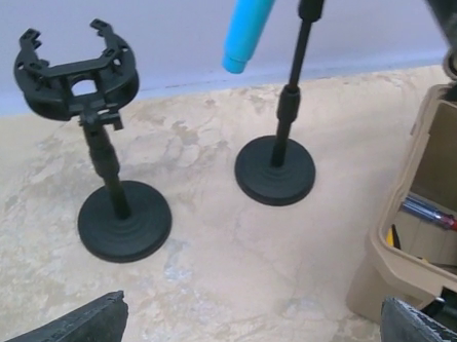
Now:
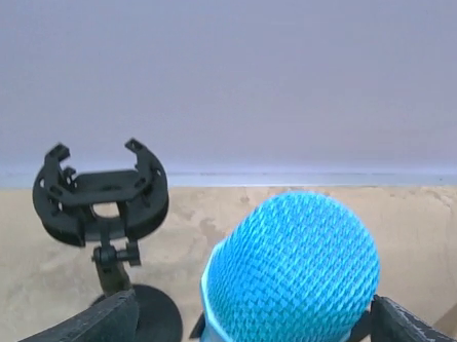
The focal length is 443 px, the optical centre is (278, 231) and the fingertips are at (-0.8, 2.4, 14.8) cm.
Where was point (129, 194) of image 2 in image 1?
[102, 62]
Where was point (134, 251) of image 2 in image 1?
[115, 113]
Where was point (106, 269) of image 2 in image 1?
[93, 132]
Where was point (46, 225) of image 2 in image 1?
[31, 99]
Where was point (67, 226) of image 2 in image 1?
[50, 97]
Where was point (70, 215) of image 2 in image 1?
[52, 88]
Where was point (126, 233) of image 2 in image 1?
[105, 101]
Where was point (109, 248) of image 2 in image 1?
[92, 112]
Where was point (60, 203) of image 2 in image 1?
[41, 77]
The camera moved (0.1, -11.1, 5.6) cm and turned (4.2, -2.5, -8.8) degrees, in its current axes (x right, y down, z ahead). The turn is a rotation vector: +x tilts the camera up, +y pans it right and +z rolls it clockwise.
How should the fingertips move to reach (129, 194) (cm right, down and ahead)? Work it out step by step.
Match in image 1: (102, 62)
Lens distortion: small
With the camera's turn undone = (102, 62) rotated by (-4.2, 2.5, 8.8) degrees = (152, 78)
Shift in y = 78 − 194 = -116 px
Pixels from centre = 78 − 231 = -153 px
Depth = (focal length × move down − pixels from centre × move ahead) / shift = (443 × (-11.1) − (-153) × 5.6) / (-116) = (-4917.3 − (-856.8)) / (-116) = -4060.5 / (-116) = 35.0 cm
Right of the camera = (x − centre x) × depth / focal length = (129 − 278) × 35.0 / 443 = -11.8 cm
Down from the camera = (y − centre y) × depth / focal length = (194 − 231) × 35.0 / 443 = -2.9 cm
From the fingertips = (right, down, depth) − fingertips = (-11.8, -2.9, 35.0) − (-0.8, 2.4, 14.8) = (-11.0, -5.3, 20.2) cm
Between the fingers? no
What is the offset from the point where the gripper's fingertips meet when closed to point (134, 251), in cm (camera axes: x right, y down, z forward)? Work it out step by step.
Match in image 1: (115, 113)
Lens distortion: small
With the camera's turn undone = (115, 113) rotated by (-4.2, 2.5, 8.8) degrees = (156, 127)
Shift in y = 127 − 251 = -124 px
Pixels from centre = 127 − 231 = -104 px
Depth = (focal length × move down − pixels from centre × move ahead) / shift = (443 × (-11.1) − (-104) × 5.6) / (-124) = (-4917.3 − (-582.4)) / (-124) = -4334.9 / (-124) = 35.0 cm
Right of the camera = (x − centre x) × depth / focal length = (134 − 278) × 35.0 / 443 = -11.4 cm
Down from the camera = (y − centre y) × depth / focal length = (251 − 231) × 35.0 / 443 = 1.6 cm
From the fingertips = (right, down, depth) − fingertips = (-11.4, 1.6, 35.0) − (-0.8, 2.4, 14.8) = (-10.6, -0.8, 20.2) cm
Between the fingers? no
